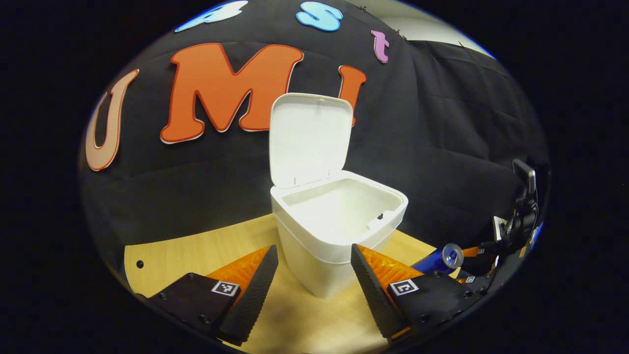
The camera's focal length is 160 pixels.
pixel column 392, row 94 camera range: 0.631 metres.
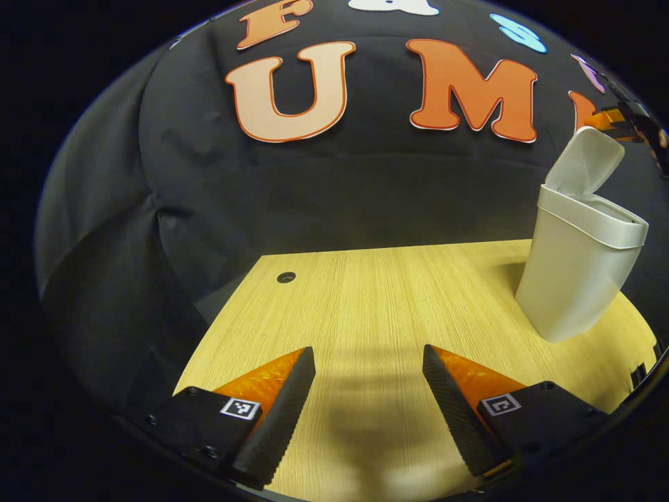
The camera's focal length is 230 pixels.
pixel column 305, row 281 camera range: 0.531 metres.
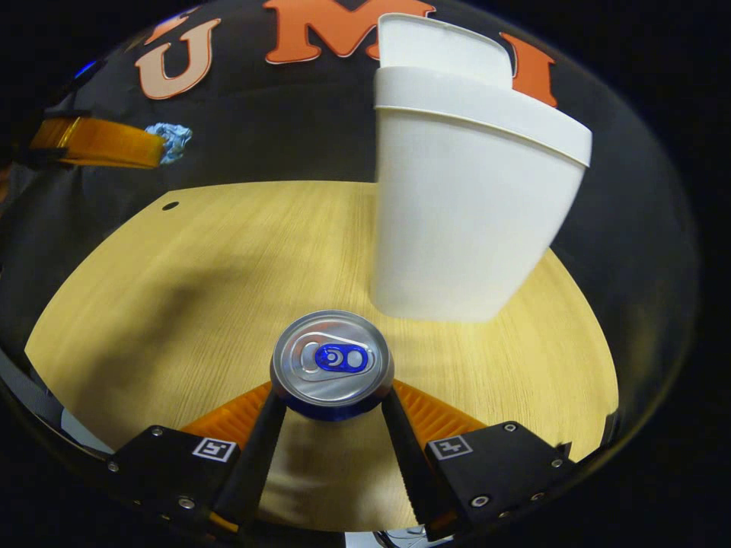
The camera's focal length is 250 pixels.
pixel column 346, row 385 camera range: 0.102 metres.
